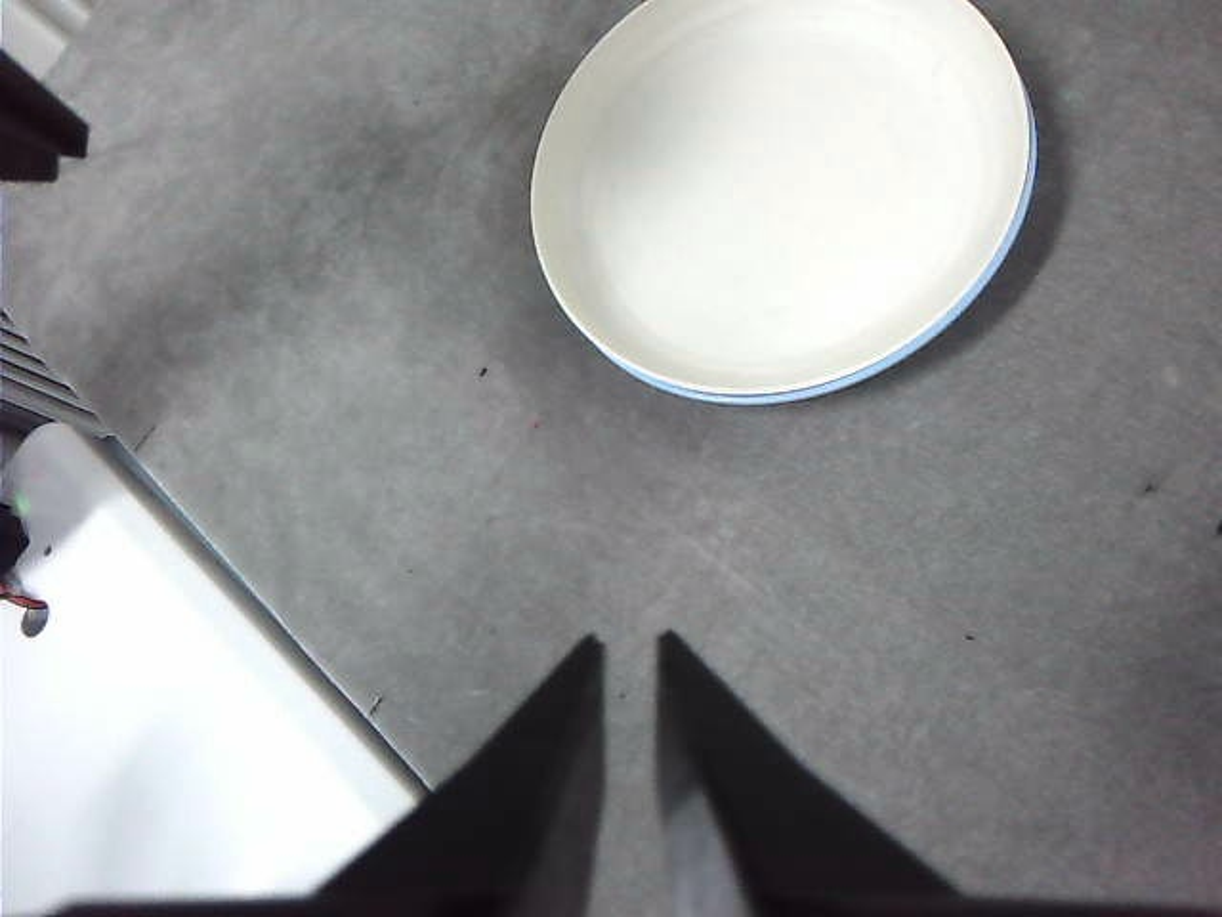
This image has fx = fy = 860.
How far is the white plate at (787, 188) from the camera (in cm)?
35.3
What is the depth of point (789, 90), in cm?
39.1
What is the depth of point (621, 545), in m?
0.359
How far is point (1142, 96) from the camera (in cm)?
33.8
